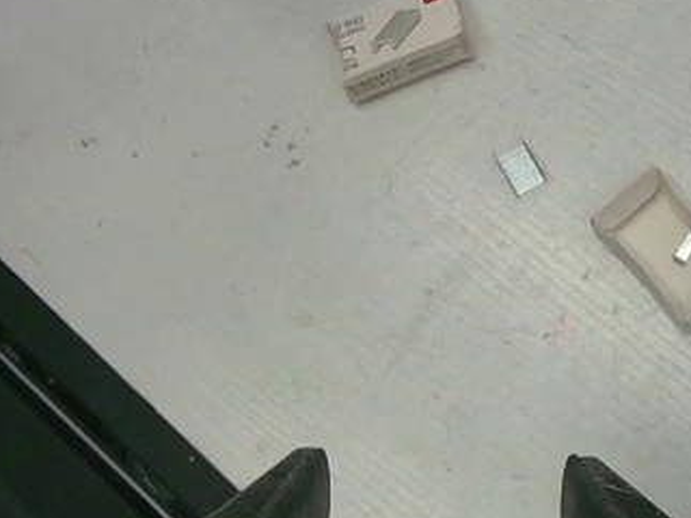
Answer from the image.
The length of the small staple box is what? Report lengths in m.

0.049 m

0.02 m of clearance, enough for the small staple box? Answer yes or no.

No

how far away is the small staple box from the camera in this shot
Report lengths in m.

0.327 m

